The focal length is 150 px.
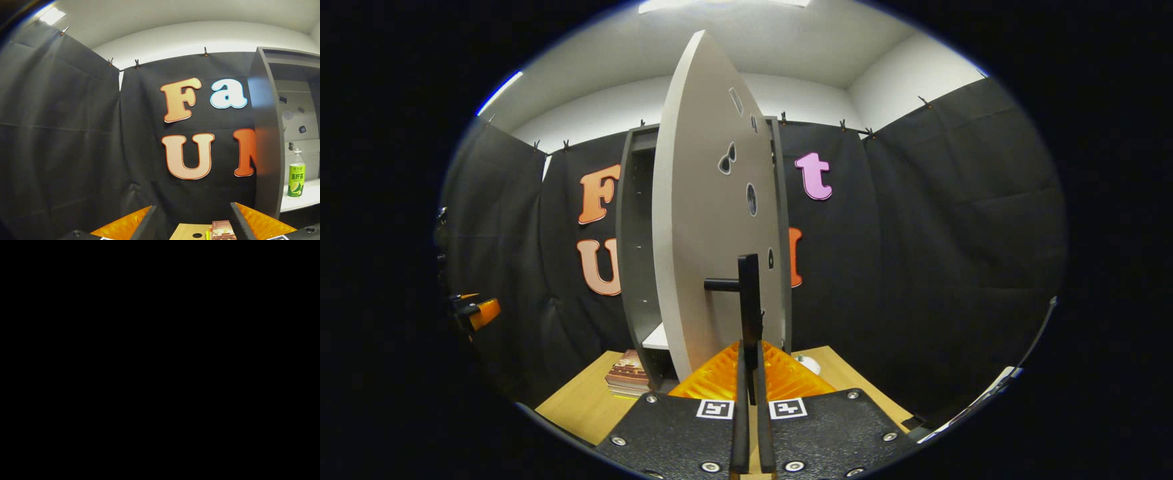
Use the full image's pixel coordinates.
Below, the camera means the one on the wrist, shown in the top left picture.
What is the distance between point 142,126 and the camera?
0.994m

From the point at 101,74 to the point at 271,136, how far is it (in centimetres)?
103.1

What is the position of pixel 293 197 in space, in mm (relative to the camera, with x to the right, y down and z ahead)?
(465, 304, 291)

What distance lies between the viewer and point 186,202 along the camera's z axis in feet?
2.522

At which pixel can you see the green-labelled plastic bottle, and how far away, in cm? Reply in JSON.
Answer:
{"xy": [296, 175], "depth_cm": 30.3}

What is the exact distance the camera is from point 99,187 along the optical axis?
0.654 m

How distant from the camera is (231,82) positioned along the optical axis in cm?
87.0

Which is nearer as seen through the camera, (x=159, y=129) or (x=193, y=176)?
(x=193, y=176)

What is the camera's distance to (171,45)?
4.476 feet

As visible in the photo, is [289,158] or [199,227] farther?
[199,227]

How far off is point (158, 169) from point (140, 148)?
0.186 m

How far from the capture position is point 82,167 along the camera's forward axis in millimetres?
613

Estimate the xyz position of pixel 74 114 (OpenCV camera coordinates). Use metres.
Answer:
(-0.435, -0.050, 0.659)

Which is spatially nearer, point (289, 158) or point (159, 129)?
point (289, 158)

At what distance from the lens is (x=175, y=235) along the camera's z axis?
1.842 ft

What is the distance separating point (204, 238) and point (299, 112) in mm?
915

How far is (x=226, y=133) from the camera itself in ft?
2.559

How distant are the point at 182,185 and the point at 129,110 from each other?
2.195 feet
